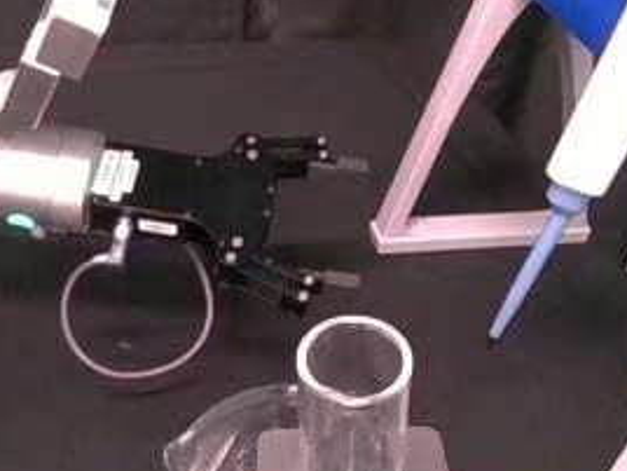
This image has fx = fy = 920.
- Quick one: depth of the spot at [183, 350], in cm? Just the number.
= 56.1
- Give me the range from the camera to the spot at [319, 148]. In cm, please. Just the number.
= 53.4
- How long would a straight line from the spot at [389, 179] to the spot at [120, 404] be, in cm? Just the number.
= 30.8
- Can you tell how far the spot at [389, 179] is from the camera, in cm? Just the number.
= 73.9
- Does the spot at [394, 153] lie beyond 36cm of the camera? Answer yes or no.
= yes
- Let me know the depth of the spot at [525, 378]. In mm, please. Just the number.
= 582
